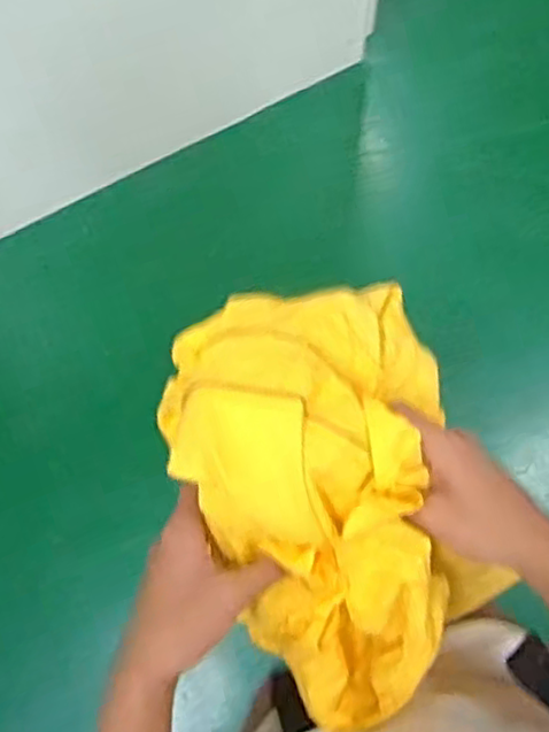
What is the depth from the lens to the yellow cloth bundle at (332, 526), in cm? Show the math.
Edges: (228, 298), (420, 685)
Real size parallel to the image plane ≈ 30.1 cm
Apparent size = √((420 − 228)² + (685 − 298)²) = 432 px
Focal length ≈ 770 px
Depth = focal length × real size ÷ apparent size = 770 × 30.1 ÷ 432 = 53.7 cm
